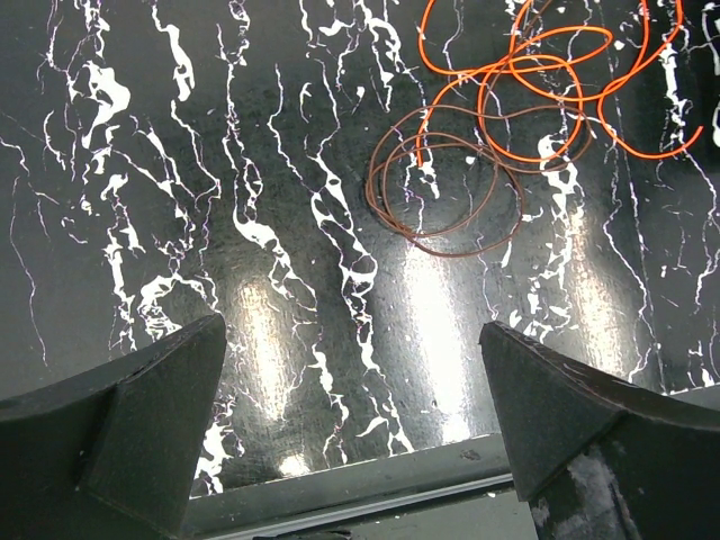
(1) Estimate the camera's range to the spot at pixel [578, 375]. (in cm)
Solution: 9.8 cm
(2) Does the spot at pixel [504, 82] sit beyond the 20 cm mark from the camera?
Solution: Yes
(3) Guess how far the spot at pixel [489, 108] is from the lens. (in cm)
Solution: 30.9 cm
(4) So is the spot at pixel [194, 191] further from the camera than 76 cm, would you say?
Solution: No
(5) Looking at this photo, is the spot at pixel [660, 505] or the spot at pixel [532, 151] farther from where the picture was taken?
Solution: The spot at pixel [532, 151]
